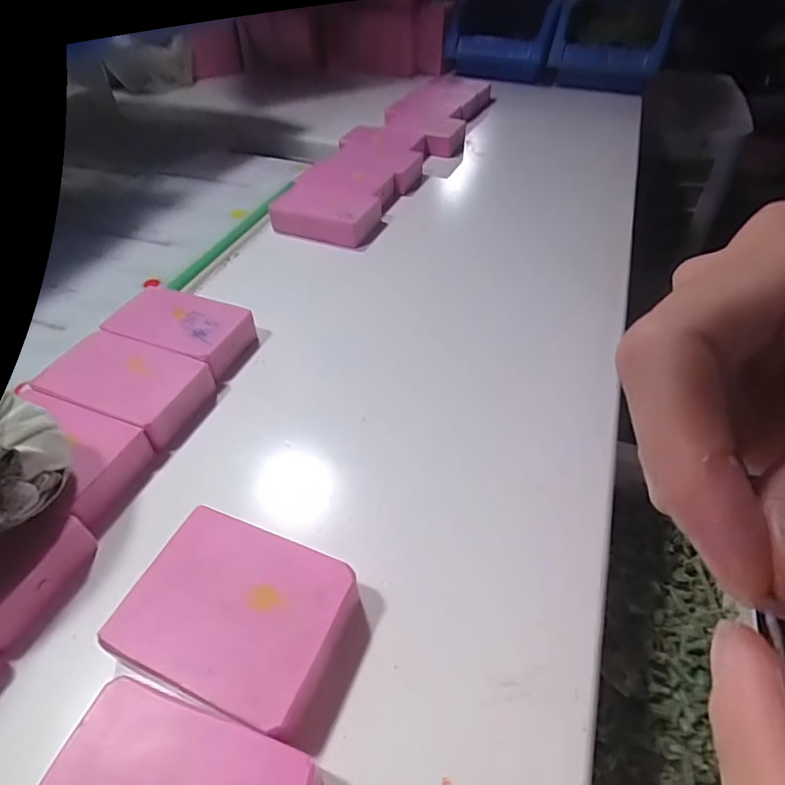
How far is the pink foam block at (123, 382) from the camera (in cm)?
24.6
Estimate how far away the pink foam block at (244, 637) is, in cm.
17.2
